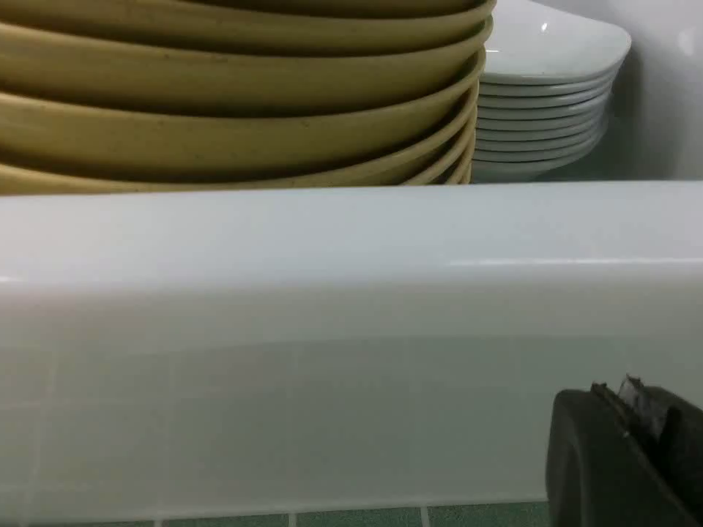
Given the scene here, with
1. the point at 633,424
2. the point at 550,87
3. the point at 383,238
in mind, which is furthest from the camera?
the point at 550,87

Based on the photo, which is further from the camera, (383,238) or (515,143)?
(515,143)

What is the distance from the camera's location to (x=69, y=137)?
161mm

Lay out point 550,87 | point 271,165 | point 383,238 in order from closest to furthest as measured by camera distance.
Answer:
point 383,238
point 271,165
point 550,87

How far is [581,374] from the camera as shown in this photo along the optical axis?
0.508 ft

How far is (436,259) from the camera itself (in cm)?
12.7

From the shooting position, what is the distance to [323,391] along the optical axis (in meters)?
0.16

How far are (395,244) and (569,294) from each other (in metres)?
0.04

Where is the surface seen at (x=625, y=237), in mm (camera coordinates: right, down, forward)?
(55, -5, 132)

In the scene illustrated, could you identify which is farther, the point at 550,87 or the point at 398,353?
the point at 550,87

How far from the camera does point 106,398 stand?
0.16 meters

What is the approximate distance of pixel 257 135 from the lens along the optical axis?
0.17 meters

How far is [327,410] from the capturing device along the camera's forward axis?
0.545 ft

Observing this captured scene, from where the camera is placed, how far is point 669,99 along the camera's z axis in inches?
14.49

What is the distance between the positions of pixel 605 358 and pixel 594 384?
0.119 ft

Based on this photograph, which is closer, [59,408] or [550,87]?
[59,408]

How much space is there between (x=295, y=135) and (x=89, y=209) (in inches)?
2.16

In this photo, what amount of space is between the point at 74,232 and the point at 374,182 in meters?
0.09

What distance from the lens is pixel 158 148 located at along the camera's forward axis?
0.16m

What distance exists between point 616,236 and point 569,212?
0.035 feet

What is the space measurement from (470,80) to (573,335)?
9.8cm

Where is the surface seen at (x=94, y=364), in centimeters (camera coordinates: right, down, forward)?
(-5.5, 2.2, 14.4)

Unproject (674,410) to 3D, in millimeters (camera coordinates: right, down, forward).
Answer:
(50, 23, 103)
